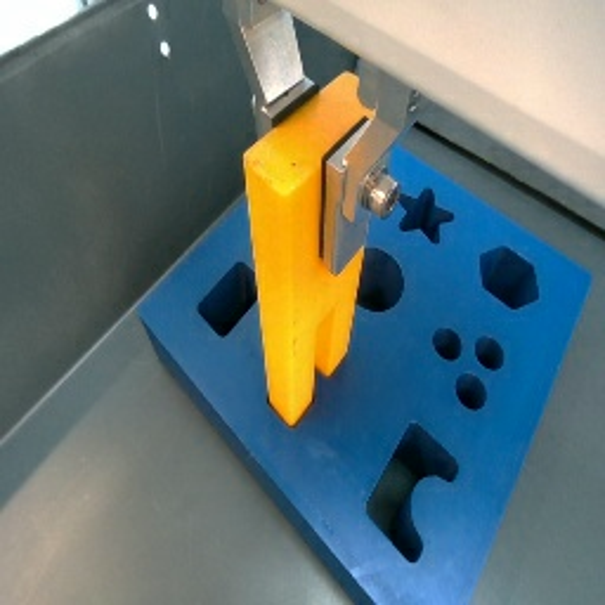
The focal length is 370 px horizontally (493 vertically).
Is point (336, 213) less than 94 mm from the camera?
No.
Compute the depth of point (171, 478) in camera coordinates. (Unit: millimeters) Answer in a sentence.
I'd estimate 247 mm.
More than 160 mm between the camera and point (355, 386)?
Yes.
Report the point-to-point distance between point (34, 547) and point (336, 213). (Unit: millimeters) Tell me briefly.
247 mm
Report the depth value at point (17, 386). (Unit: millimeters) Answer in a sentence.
Its depth is about 256 mm.
